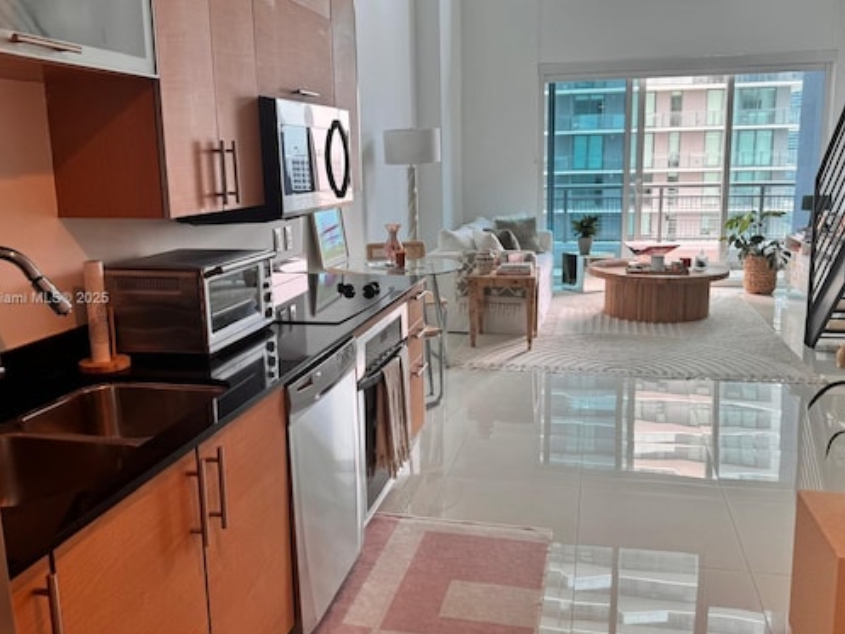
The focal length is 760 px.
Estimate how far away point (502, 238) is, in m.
7.750
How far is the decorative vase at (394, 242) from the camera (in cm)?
456.6
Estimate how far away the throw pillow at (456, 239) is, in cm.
661.7
